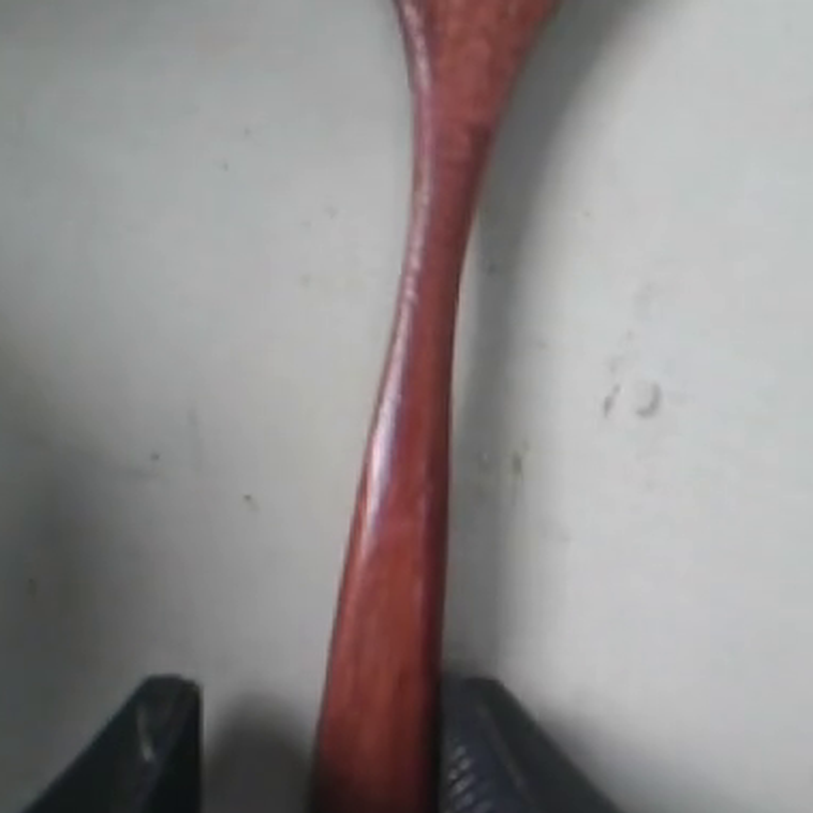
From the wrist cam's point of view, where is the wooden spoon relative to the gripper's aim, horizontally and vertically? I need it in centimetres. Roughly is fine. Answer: 2 cm to the right; 8 cm up.
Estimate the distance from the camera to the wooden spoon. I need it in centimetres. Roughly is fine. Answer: 13 cm.
